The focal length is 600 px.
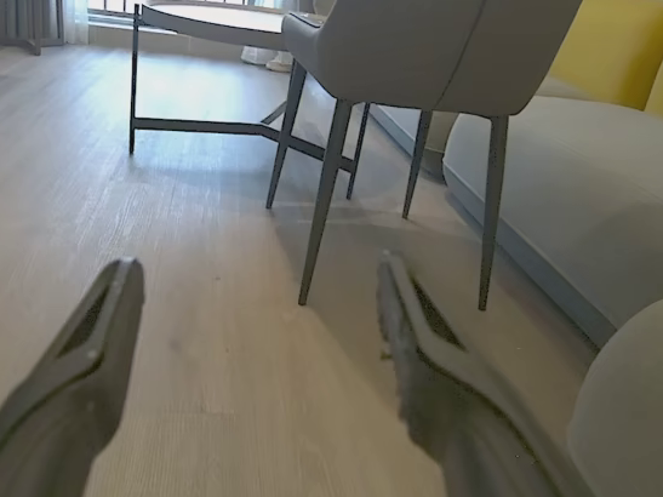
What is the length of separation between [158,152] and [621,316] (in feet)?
4.664

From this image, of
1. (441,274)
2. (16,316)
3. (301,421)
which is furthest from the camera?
(441,274)

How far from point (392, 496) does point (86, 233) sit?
907mm

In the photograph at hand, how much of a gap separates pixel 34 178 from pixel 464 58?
1.190m

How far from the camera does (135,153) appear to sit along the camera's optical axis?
1.855m

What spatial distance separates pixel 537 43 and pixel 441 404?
108.0 centimetres

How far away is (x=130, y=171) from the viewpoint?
1.712m

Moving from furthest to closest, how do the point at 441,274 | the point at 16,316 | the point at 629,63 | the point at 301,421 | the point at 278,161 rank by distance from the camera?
the point at 629,63
the point at 278,161
the point at 441,274
the point at 16,316
the point at 301,421

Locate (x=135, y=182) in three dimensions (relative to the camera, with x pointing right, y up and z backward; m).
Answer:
(-0.564, 0.190, -1.648)

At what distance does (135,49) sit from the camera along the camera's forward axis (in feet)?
5.651

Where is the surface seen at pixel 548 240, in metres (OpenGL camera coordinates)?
(0.460, 0.020, -1.315)

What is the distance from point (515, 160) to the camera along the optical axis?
146.3cm

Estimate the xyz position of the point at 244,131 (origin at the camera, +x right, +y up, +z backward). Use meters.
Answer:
(-0.275, 0.368, -1.817)

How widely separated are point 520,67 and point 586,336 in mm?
577

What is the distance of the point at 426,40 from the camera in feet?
3.247

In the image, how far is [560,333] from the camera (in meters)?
1.268

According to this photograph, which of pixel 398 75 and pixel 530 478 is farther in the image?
pixel 398 75

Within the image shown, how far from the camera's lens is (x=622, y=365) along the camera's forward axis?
2.295 ft

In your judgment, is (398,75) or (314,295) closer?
(398,75)

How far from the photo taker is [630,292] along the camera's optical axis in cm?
107.4

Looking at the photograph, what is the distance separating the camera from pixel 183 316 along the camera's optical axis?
43.09 inches

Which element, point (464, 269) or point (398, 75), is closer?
point (398, 75)

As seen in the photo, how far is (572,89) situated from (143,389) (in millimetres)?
1722
